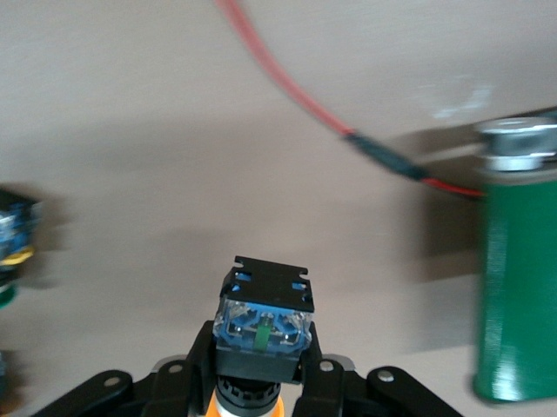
The button at <264, 324> has a depth from the camera of 12.3 cm.
Of the spot at <409, 347> and the spot at <135, 27>, the more distant from the viewpoint is the spot at <409, 347>.
Comparing the spot at <98, 346> with the spot at <137, 27>, the object at greater depth is the spot at <98, 346>.
In the depth comparison of the spot at <493, 270> and the spot at <112, 335>, the closer one is the spot at <493, 270>.
From where the picture was taken, the spot at <166, 303> is about 25.9 cm away.
